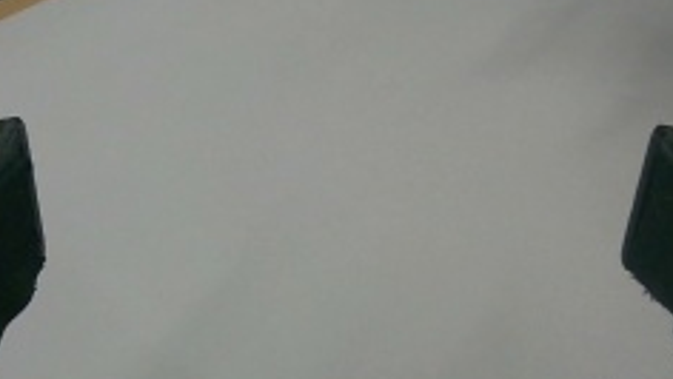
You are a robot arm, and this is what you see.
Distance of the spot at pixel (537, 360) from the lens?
Around 18.7 cm.
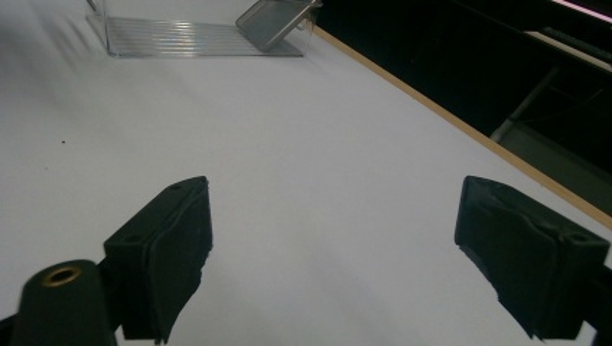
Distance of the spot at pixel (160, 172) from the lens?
Around 21.2 cm.
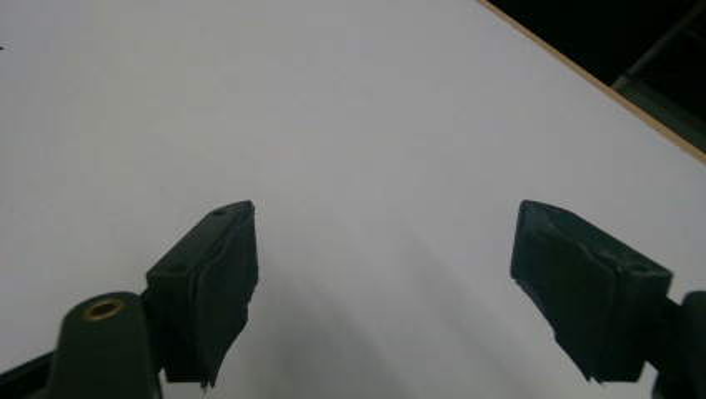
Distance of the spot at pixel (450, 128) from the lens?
Around 22.9 cm.
